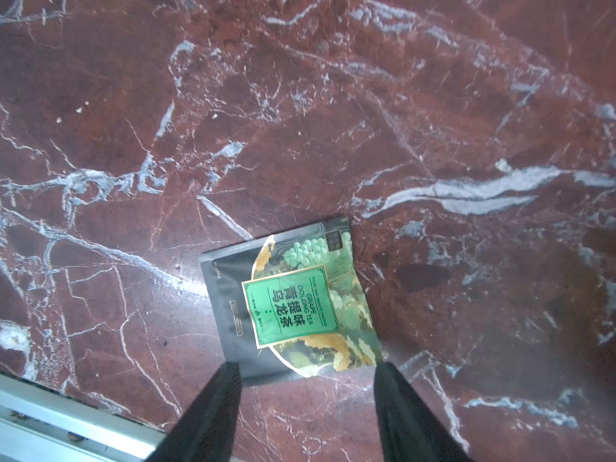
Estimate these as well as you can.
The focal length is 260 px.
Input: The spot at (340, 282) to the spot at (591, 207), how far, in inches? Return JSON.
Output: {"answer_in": 5.3}
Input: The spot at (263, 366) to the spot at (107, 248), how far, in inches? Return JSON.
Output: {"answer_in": 4.7}
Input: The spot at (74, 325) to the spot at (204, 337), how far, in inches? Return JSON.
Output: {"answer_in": 3.5}
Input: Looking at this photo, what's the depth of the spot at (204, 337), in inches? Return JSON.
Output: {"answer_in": 6.3}
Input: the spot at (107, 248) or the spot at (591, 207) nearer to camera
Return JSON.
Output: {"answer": "spot at (591, 207)"}
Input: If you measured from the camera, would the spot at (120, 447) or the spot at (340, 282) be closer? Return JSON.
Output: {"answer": "spot at (340, 282)"}
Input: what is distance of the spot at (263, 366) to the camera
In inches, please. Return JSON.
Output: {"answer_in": 6.1}
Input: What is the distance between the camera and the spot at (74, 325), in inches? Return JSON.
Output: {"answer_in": 6.6}
